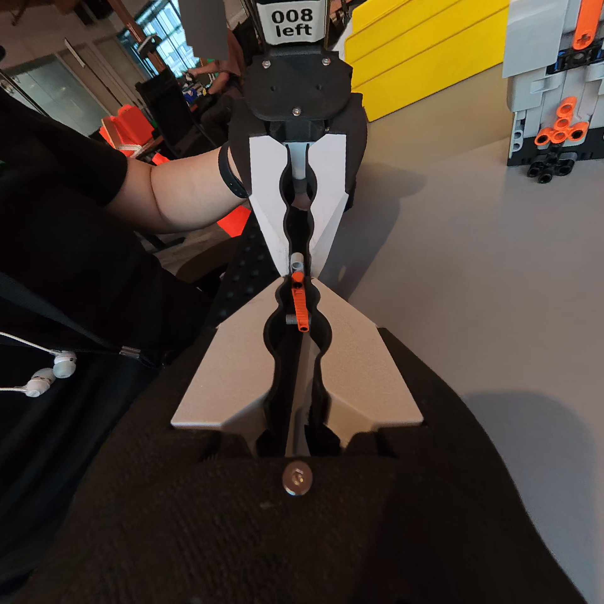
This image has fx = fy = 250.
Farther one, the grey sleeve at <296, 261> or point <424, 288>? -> point <424, 288>
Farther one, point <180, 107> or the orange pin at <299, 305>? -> point <180, 107>
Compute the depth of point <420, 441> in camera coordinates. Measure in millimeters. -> 60 mm
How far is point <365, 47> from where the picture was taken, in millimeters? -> 305 mm
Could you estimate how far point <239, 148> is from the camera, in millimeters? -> 168 mm
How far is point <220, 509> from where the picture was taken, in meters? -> 0.046 m
